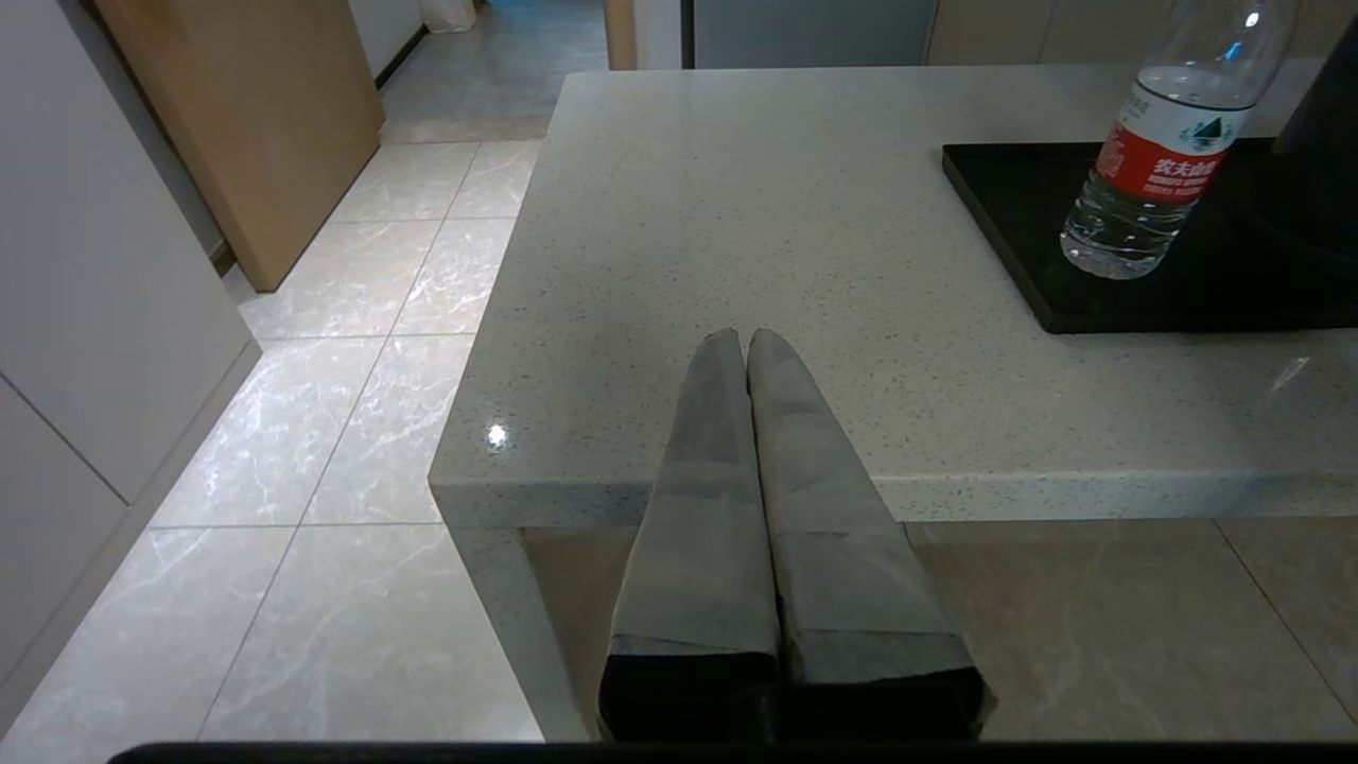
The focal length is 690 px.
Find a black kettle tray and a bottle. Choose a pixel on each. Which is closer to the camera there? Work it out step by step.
Black kettle tray: pixel (1228, 284), depth ≈ 47.2 cm
Bottle: pixel (1209, 67), depth ≈ 39.1 cm
Compare the depths: 39.1 < 47.2
Closer: bottle
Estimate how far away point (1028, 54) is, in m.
1.80
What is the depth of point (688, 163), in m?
0.65
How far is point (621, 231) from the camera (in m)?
0.56
